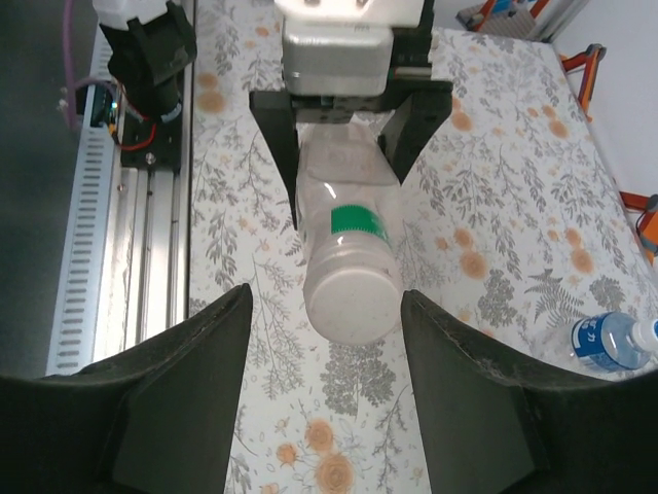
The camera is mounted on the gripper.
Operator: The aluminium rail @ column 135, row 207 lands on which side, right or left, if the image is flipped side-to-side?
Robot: Right
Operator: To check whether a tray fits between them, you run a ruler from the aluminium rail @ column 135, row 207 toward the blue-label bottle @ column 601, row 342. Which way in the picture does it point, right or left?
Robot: Right
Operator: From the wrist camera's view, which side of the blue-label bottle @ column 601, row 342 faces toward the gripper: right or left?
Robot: Left
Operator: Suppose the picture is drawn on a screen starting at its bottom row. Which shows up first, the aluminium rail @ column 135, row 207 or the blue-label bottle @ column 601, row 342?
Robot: The blue-label bottle
